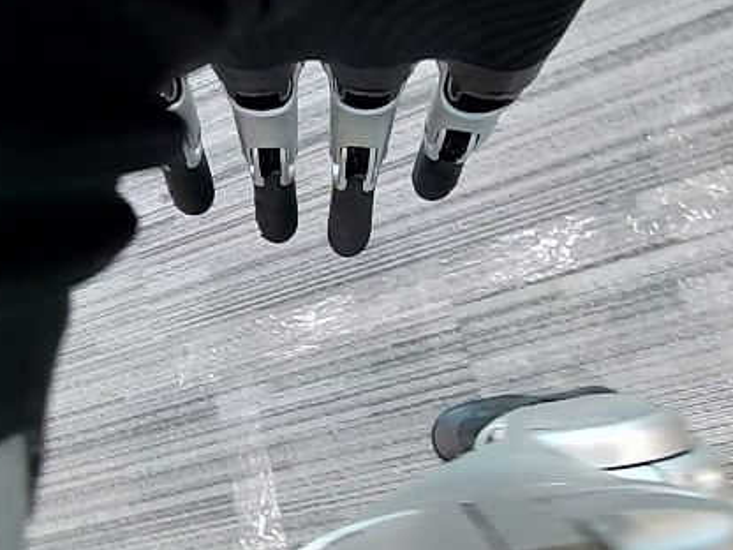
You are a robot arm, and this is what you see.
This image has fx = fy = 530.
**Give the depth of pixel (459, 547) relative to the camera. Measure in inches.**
6.6

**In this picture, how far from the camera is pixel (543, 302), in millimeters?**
541

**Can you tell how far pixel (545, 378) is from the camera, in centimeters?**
53.2

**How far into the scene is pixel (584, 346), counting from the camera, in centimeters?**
52.7

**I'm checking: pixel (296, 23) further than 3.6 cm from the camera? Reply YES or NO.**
YES

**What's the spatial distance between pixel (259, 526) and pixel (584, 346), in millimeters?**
387

